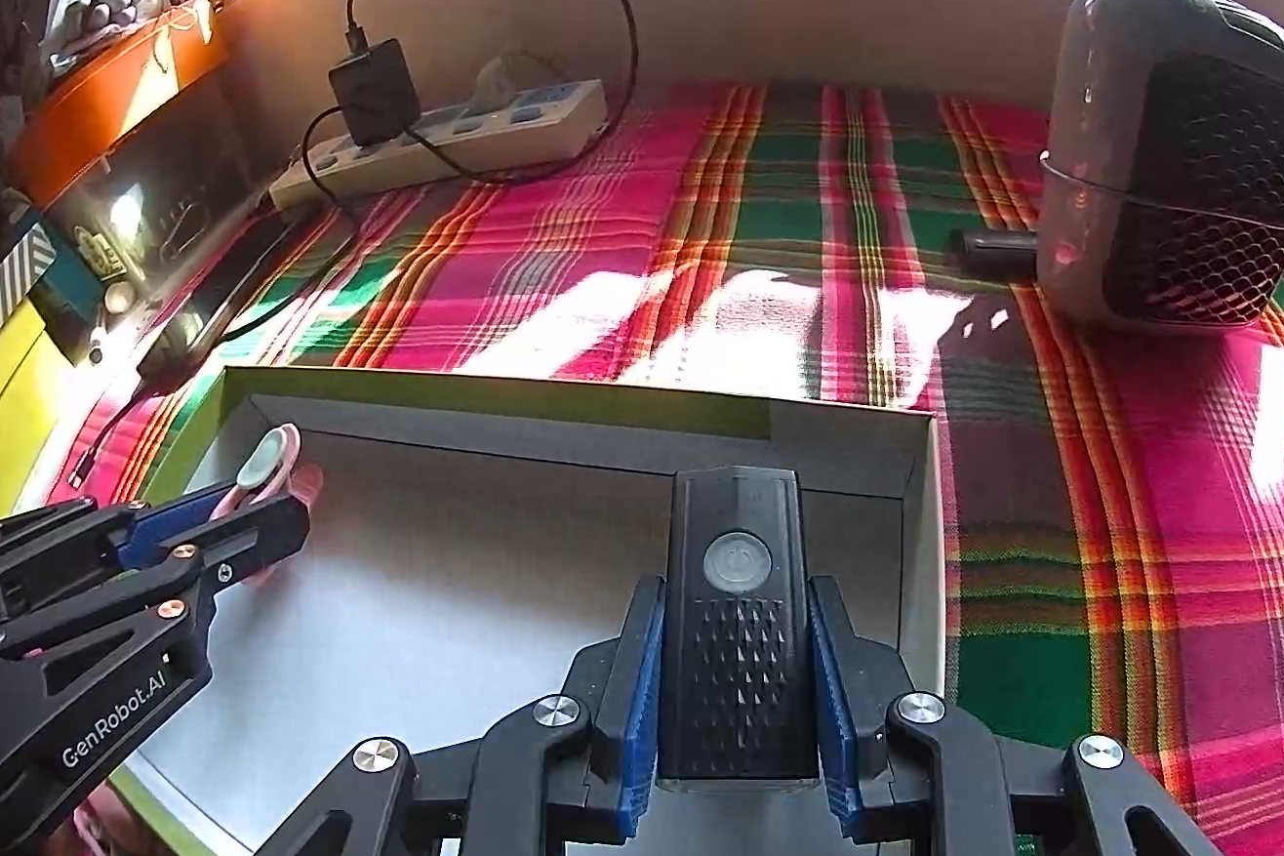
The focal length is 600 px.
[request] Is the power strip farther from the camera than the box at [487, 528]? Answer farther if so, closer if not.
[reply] farther
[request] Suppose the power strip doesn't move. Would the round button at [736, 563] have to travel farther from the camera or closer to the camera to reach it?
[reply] farther
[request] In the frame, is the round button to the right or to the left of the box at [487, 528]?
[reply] right
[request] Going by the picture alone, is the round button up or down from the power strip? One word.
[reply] down
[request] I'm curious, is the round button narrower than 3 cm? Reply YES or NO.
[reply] YES
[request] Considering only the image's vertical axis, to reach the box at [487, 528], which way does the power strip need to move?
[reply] down
